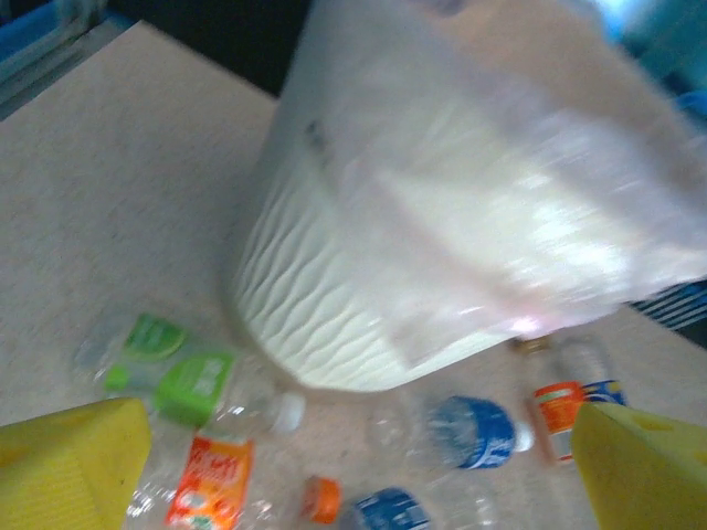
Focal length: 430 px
In image coordinates, must the orange label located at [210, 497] move up or down to reach the white cap located at [293, 403]? -> Up.
Looking at the picture, are the fingertips to the right or to the left of the orange label? -> Right.
to avoid bumping into the white cap located at [293, 403], should the gripper go left or right? -> Right.
